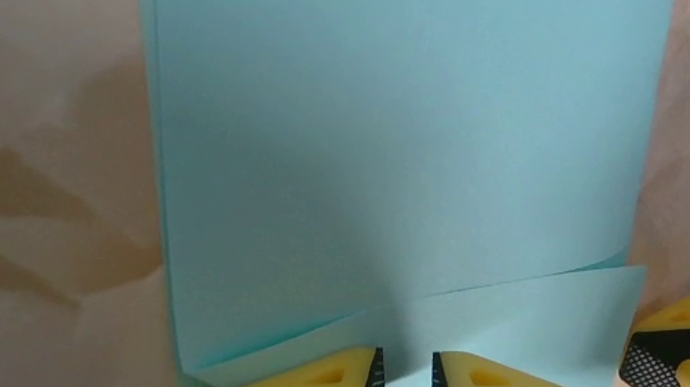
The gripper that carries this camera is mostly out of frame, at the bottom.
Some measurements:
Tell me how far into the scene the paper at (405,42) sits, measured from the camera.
Relative to the camera, the paper at (405,42) sits at a depth of 3.2 in.
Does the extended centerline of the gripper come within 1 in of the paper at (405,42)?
nope
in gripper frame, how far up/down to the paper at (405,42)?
In the gripper's frame, the vertical correction needed to align with the paper at (405,42) is 2.1 in up.
